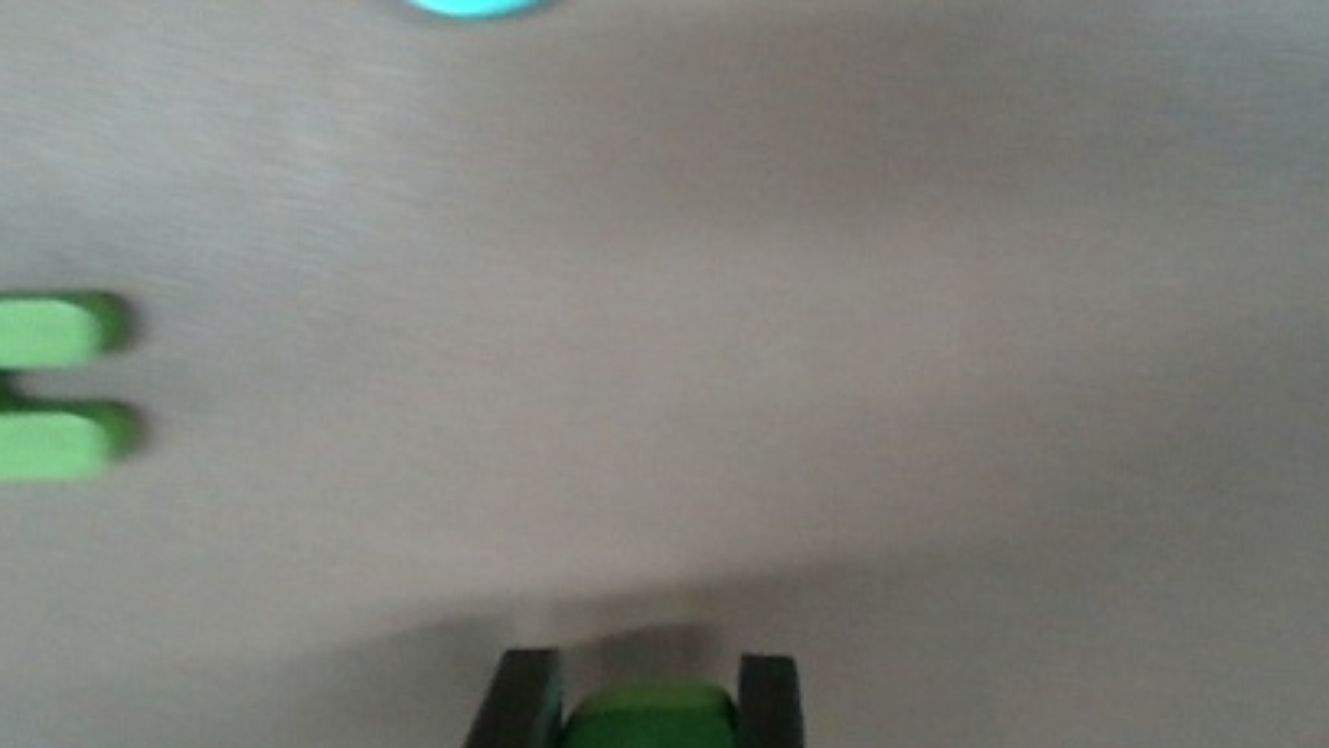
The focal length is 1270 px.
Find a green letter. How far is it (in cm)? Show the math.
Pixel: (14, 383)
Edge pixels: (17, 291), (27, 480)
Size in pixels = √((27 − 17)² + (480 − 291)²) = 189 px
True size ≈ 2.4 cm
Depth = focal length × true size ÷ size in pixels = 1270 × 2.4 ÷ 189 = 16.1 cm
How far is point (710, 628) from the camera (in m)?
0.17
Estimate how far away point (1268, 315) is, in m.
0.17
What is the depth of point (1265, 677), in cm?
17.6
